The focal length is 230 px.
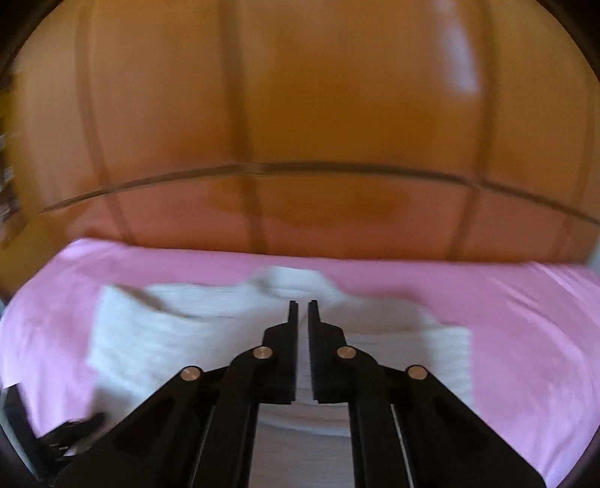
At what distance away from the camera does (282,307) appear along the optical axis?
0.937ft

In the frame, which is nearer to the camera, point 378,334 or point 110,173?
point 378,334

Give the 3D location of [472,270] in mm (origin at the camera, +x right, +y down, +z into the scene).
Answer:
(315, 35, 320)

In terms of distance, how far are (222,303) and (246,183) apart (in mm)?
188

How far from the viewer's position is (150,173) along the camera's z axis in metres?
0.358

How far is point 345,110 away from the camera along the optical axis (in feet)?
0.837

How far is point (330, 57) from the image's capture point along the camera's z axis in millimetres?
209

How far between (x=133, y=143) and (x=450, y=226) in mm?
592

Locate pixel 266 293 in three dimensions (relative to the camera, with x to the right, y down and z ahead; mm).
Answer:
(-39, 57, 300)

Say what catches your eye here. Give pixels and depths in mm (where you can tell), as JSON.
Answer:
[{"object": "sweater", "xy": [187, 331], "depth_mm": 260}, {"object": "pink bedspread", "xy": [525, 338]}]

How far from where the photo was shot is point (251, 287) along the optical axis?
30.7cm

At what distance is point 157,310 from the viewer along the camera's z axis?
0.943 ft

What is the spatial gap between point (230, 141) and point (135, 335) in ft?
1.036

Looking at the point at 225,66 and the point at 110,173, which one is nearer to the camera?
the point at 225,66

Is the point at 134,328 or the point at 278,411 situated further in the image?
the point at 134,328

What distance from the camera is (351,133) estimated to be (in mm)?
275

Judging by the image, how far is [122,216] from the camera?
0.437 metres

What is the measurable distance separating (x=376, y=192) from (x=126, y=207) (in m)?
0.520
